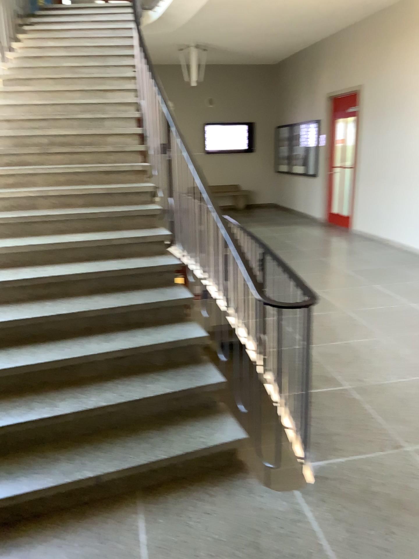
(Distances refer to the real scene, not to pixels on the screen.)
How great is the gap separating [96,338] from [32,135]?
2664mm

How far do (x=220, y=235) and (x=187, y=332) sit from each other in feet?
2.20

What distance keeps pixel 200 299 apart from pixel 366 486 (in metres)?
1.46

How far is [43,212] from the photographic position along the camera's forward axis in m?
3.68

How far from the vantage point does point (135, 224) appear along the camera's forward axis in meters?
3.62

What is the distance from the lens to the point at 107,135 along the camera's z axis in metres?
4.45

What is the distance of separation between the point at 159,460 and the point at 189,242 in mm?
1497

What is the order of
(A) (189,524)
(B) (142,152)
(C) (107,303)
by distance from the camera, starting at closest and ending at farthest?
1. (A) (189,524)
2. (C) (107,303)
3. (B) (142,152)

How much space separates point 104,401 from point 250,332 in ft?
2.75

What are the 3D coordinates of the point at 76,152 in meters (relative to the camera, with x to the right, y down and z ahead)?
(-1.22, -1.11, 4.29)

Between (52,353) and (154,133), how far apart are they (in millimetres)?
2070

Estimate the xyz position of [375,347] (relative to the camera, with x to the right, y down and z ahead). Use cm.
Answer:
(129, 57, 360)

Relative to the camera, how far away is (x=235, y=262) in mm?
2463

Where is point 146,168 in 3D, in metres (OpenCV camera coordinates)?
(-0.54, -0.91, 4.01)

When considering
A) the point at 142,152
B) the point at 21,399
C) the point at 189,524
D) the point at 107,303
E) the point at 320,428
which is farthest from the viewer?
the point at 142,152

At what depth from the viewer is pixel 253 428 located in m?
2.34

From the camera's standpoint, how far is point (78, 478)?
6.83ft

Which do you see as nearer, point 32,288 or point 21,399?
point 21,399

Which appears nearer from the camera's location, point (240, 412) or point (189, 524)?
point (189, 524)

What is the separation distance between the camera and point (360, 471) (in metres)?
2.26

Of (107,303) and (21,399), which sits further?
(107,303)

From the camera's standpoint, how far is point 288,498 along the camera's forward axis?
2105 millimetres

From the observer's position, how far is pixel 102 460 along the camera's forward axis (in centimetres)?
218
